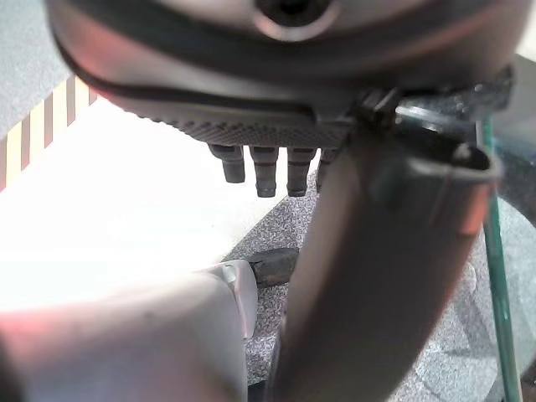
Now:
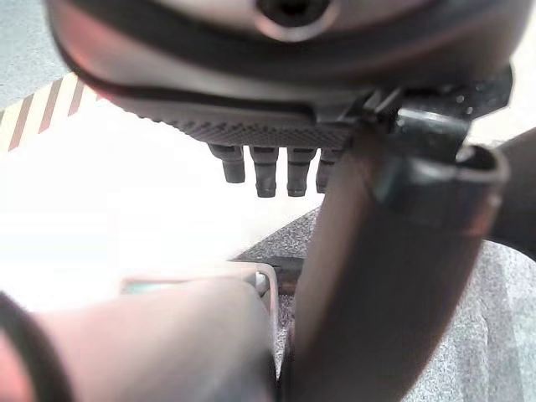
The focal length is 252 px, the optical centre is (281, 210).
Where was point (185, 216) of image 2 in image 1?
[161, 238]
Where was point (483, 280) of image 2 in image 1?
hidden
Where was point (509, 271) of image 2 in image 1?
hidden
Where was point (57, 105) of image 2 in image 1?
[8, 163]
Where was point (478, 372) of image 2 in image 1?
[476, 310]
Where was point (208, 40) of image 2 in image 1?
on the gripper
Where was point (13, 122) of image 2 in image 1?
out of view
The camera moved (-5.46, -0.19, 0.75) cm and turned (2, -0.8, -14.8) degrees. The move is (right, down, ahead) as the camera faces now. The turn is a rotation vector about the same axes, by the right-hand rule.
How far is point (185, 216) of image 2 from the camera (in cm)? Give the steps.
Match in image 1: (161, 238)
Lens distortion: small
Without the rotation = (161, 238) rotated by (-2, 0.8, 14.8) degrees = (161, 216)
Shift in x = 161 - 185 = -24 px
Pixels from centre = 161 - 281 = -120 px
Depth = (focal length · move right - pixels from centre · move ahead) / shift = (252 · (-5.46) - (-120) · 0.75) / (-24) = (-1375.92 - (-90)) / (-24) = -1285.92 / (-24) = 53.6 cm
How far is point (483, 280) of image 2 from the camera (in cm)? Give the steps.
Match in image 1: hidden, so can't triangulate
Estimated depth ≈ 55.6 cm
